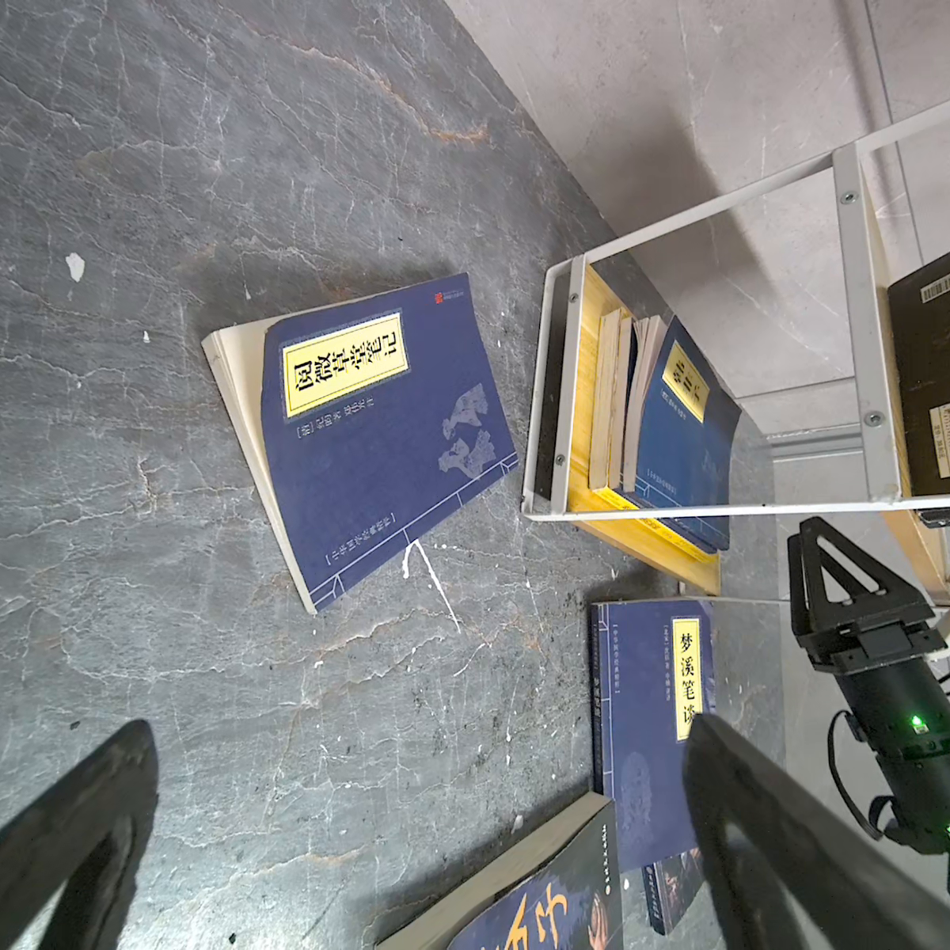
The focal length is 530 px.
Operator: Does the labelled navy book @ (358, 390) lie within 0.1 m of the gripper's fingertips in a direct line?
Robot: Nope
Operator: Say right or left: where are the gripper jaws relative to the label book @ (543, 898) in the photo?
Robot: Left
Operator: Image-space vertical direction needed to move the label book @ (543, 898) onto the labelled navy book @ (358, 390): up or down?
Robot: Up
